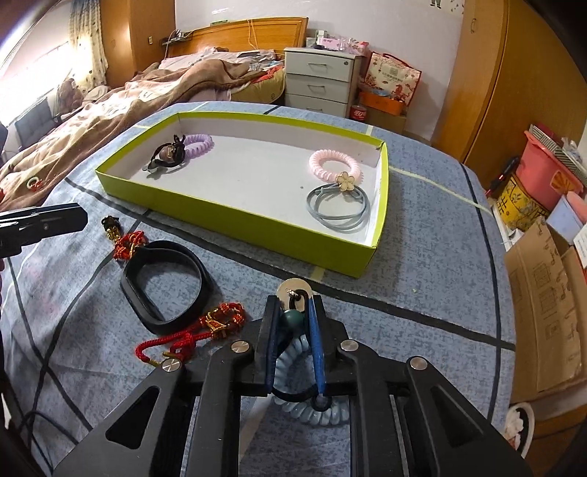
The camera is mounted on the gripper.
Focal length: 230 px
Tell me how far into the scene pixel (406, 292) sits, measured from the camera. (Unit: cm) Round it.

13 centimeters

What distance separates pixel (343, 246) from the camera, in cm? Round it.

12 centimeters

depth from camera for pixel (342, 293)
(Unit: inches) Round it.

5 inches

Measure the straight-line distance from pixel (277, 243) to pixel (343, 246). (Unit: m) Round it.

0.04 meters

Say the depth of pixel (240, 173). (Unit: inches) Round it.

8 inches

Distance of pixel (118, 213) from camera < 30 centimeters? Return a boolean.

True

